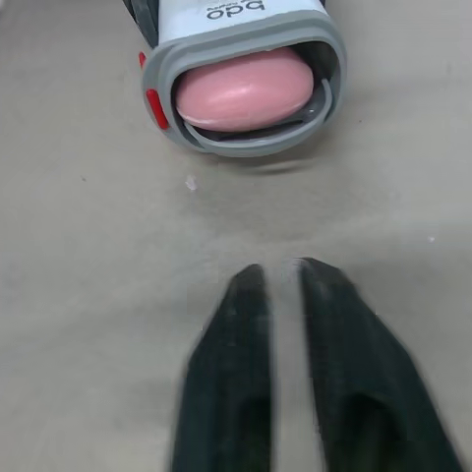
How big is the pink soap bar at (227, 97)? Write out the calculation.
Physical size ≈ 4.6 cm
Endpoints: (178, 110), (313, 76)
Size in the image = √((313 − 178)² + (110 − 76)²) = 139 px
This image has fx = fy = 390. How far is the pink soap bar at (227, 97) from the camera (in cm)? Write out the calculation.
Depth = focal length × physical size ÷ size in the image = 390 × 4.6 ÷ 139 = 12.9 cm
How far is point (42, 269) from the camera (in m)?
0.15
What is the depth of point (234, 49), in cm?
12.2
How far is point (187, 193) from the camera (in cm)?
15.7
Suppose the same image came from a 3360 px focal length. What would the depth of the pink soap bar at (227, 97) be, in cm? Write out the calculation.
Depth = focal length × physical size ÷ size in the image = 3360 × 4.6 ÷ 139 = 111.2 cm
